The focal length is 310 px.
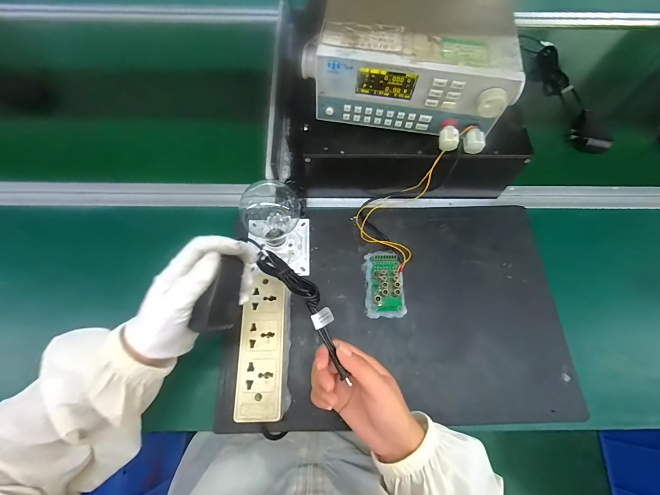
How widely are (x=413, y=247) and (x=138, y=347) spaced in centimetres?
35.6

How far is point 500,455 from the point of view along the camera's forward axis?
1098 mm

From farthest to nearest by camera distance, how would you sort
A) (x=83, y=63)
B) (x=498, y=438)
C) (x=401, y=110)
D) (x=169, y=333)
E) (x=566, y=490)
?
(x=498, y=438) → (x=566, y=490) → (x=83, y=63) → (x=401, y=110) → (x=169, y=333)

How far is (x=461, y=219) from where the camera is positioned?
48.6 centimetres

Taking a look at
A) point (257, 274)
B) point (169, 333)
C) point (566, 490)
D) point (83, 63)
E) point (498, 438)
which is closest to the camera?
point (169, 333)

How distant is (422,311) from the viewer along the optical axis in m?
0.42

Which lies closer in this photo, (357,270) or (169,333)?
(169,333)

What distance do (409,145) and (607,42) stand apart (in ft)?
2.86

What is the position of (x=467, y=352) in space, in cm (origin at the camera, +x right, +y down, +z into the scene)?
(17.6, 13.5, 40.3)

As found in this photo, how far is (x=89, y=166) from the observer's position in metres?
0.84

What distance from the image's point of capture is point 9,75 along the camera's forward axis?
0.63 m

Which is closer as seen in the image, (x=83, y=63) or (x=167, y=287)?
(x=167, y=287)

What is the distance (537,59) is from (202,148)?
91.5 cm

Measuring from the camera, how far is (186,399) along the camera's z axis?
37.2 cm

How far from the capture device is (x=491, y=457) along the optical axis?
1108 millimetres

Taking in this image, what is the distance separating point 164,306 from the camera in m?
0.28

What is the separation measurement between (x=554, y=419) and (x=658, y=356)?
25.4cm

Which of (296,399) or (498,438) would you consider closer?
(296,399)

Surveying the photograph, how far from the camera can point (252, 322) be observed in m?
0.39

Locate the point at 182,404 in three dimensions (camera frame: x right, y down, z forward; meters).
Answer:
(-0.173, 0.185, 0.369)

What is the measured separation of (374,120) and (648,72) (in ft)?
2.97

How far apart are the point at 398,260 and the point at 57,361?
1.283 feet

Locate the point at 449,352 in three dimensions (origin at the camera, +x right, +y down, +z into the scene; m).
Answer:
(0.153, 0.134, 0.403)
